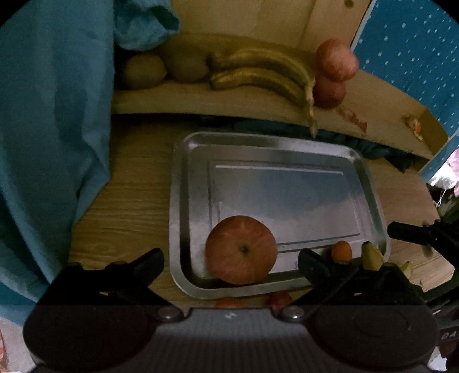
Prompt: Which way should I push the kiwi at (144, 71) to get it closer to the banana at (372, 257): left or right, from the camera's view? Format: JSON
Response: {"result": "right"}

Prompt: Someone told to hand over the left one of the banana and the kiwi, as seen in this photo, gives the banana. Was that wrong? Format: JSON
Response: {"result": "yes"}

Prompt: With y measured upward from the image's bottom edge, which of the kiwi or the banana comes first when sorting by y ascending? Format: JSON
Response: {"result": "the banana"}

